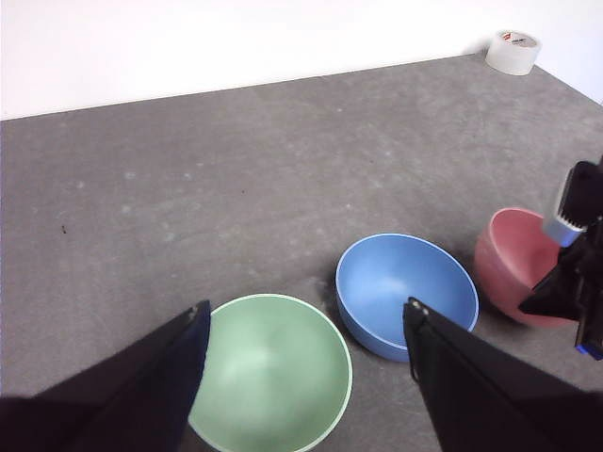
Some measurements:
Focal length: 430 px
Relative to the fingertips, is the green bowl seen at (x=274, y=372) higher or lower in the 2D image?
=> Lower
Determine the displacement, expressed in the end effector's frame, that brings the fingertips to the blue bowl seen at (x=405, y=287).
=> 4.6 in right; 7.0 in down; 13.4 in forward
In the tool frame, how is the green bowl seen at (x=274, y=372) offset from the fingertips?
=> 1.4 in left; 8.7 in down; 9.5 in forward
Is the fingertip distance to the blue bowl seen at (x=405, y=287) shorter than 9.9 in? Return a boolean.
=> False
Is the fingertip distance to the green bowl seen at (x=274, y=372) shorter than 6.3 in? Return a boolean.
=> False
